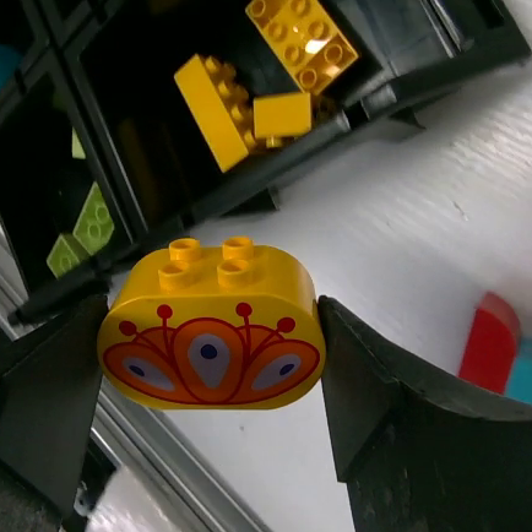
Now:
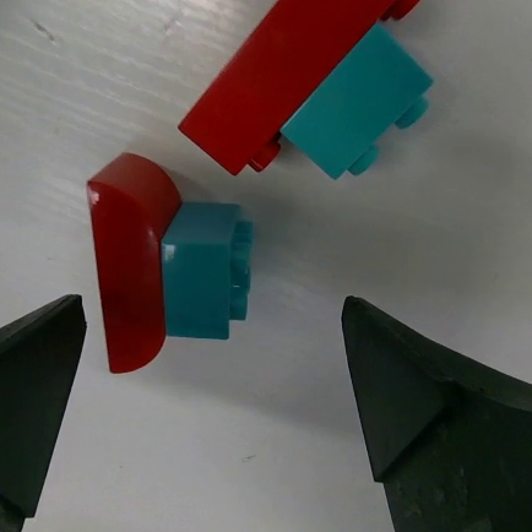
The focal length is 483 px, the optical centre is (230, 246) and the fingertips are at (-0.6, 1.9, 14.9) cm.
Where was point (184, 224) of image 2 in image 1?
[530, 351]
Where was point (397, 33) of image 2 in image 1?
out of view
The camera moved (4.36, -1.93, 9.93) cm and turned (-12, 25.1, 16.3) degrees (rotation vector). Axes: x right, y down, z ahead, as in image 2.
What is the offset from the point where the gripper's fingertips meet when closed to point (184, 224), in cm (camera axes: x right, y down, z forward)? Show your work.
Same point in image 1: (530, 351)
Lens distortion: small
With the camera's turn undone = (530, 351) rotated by (12, -25.1, -16.3) degrees = (289, 193)
Disparity in x = 289 - 184 = 105 px
Pixels from centre = 289 - 230 = 59 px
Depth = (focal length * move right - pixels from centre * move ahead) / disparity = (483 * 4.36 - 59 * 9.93) / 105 = (2105.88 - 585.87) / 105 = 1520.01 / 105 = 14.5 cm
Right of the camera = (x - centre x) * depth / focal length = (184 - 230) * 14.5 / 483 = -1.4 cm
Down from the camera = (y - centre y) * depth / focal length = (224 - 246) * 14.5 / 483 = -0.7 cm
From the fingertips = (right, down, depth) - fingertips = (-1.4, -0.7, 14.5) - (-0.6, 1.9, 14.9) = (-0.8, -2.6, -0.4) cm
Would the fingertips close on that exact spot? no
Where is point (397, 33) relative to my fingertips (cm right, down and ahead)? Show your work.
Same point in image 1: out of view, so can't triangulate
Estimated depth ≈ 13.2 cm
Right of the camera = (x - centre x) * depth / focal length = (397 - 230) * 13.2 / 483 = 4.6 cm
Down from the camera = (y - centre y) * depth / focal length = (33 - 246) * 13.2 / 483 = -5.8 cm
From the fingertips = (right, down, depth) - fingertips = (4.6, -5.8, 13.2) - (-0.6, 1.9, 14.9) = (5.2, -7.7, -1.7) cm
Would the fingertips close on that exact spot? no
